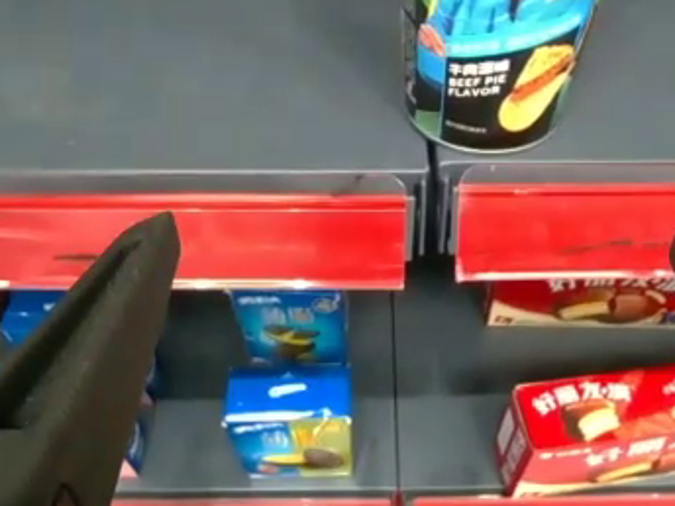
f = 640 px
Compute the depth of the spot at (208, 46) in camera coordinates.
about 0.304 m

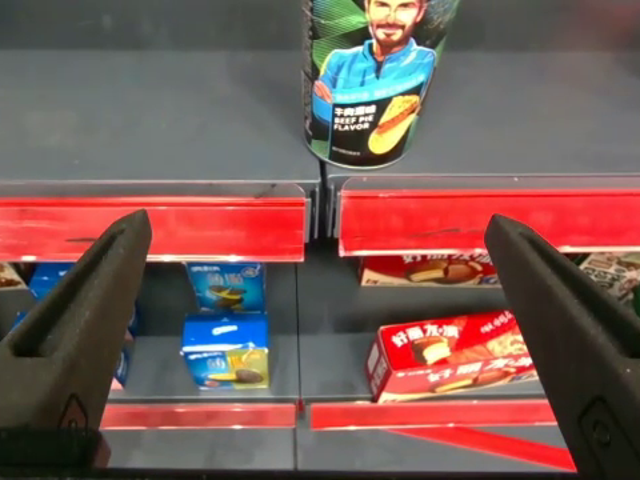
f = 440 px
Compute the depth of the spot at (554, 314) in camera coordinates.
about 0.096 m

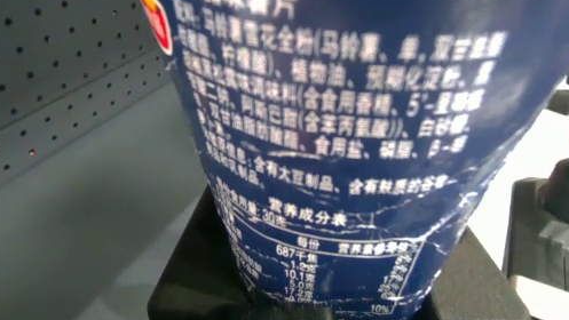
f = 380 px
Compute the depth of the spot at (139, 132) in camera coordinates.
about 0.425 m

